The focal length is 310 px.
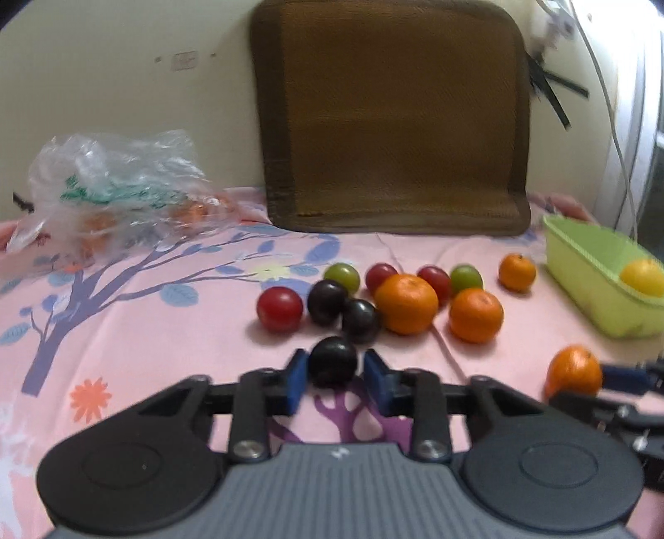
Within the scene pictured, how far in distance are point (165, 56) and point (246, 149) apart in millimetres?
183

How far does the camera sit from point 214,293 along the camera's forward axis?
8.84 inches

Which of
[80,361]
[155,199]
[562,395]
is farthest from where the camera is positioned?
[155,199]

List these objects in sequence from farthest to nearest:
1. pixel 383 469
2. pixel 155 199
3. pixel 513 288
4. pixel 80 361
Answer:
pixel 155 199
pixel 513 288
pixel 80 361
pixel 383 469

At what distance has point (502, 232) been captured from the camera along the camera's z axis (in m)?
0.38

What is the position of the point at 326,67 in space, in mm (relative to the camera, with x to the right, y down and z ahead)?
(-15, -262, 303)

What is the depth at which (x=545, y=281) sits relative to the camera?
0.873ft

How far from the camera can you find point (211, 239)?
311 millimetres

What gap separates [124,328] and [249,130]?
28.7cm

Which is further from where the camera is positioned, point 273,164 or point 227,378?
point 273,164

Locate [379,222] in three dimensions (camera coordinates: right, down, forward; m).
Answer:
(0.047, -0.075, 0.356)

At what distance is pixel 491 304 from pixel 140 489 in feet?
0.65

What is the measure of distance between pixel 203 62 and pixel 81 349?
34.9 centimetres

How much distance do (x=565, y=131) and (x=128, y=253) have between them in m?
0.67

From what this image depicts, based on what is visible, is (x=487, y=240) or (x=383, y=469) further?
(x=487, y=240)

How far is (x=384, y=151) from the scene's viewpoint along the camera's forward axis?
0.37m

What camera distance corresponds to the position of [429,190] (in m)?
0.40

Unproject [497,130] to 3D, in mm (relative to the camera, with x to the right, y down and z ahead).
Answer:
(227, -221, 358)

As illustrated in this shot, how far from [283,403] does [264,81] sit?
0.36 metres

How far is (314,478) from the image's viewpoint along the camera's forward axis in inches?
2.04

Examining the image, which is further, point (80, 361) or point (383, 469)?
point (80, 361)

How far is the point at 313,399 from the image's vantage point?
151 millimetres

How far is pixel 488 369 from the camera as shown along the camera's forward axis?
17.0 centimetres
